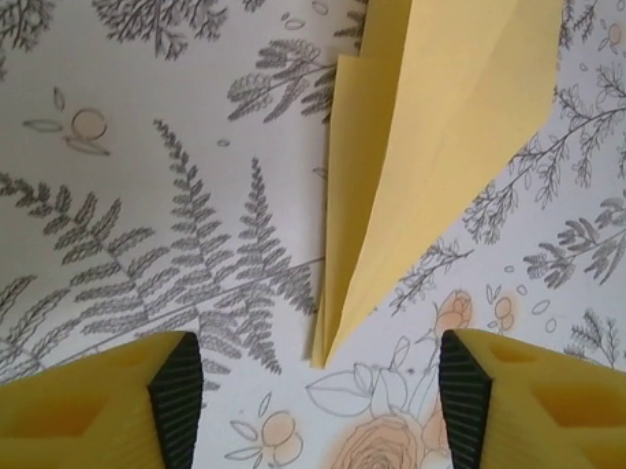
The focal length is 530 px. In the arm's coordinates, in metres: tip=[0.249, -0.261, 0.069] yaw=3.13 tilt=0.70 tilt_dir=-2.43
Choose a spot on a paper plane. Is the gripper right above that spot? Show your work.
Paper plane: pixel (457, 62)
Spot straight below the gripper: (209, 288)
Error right in the picture ~ 0.068 m
Error up in the picture ~ 0.061 m
Picture right, in the arm's axes = (cos(yaw), sin(yaw)) = (cos(3.13), sin(3.13)) = (-1.000, 0.012)
Picture up, in the arm's axes = (-sin(yaw), cos(yaw)) = (-0.012, -1.000)
Move = error right * picture right + error up * picture up = 0.068 * (-1.000, 0.012) + 0.061 * (-0.012, -1.000) = (-0.069, -0.060) m
Goal = tip + move = (0.249, -0.261) + (-0.069, -0.060) = (0.180, -0.321) m
Distance to move = sqrt((-0.069)**2 + (-0.060)**2) = 0.091 m
Lined up (within 0.02 m)? 0.091 >= 0.02, so no
